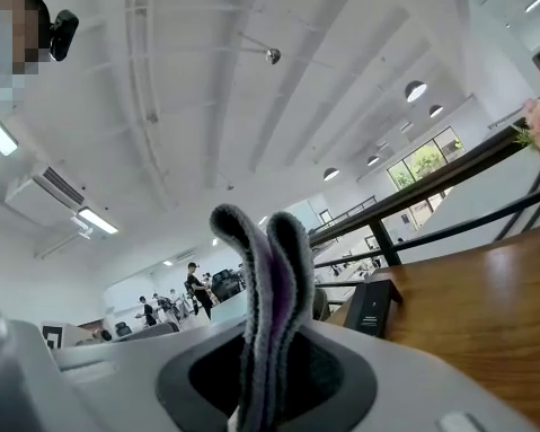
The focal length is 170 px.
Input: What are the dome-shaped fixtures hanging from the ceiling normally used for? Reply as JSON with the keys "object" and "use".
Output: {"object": "hanging dome lamp", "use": "lighting the room"}
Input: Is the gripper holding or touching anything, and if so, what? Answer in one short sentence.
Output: The gripper is holding a folded grey cloth with some purple on it.
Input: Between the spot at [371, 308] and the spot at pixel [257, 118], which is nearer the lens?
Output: The spot at [371, 308] is closer.
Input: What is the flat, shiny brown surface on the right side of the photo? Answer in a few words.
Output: A wooden tabletop
